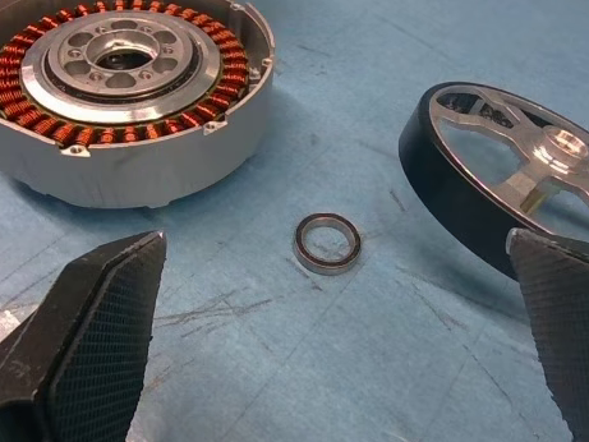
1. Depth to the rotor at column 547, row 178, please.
About 163 mm from the camera.
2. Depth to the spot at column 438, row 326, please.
About 154 mm from the camera.
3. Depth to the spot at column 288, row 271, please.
About 156 mm from the camera.
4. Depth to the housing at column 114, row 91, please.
About 151 mm from the camera.
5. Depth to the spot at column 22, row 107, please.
About 147 mm from the camera.
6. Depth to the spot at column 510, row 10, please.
About 280 mm from the camera.
